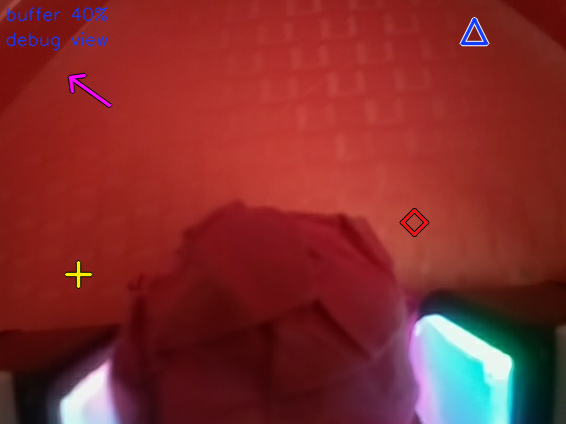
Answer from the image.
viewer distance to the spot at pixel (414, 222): 2.9 inches.
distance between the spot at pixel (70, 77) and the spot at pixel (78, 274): 2.0 inches.
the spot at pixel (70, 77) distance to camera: 3.3 inches.
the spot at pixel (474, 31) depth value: 3.3 inches.
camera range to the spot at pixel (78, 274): 3.0 inches.
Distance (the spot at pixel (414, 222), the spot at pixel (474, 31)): 2.1 inches.
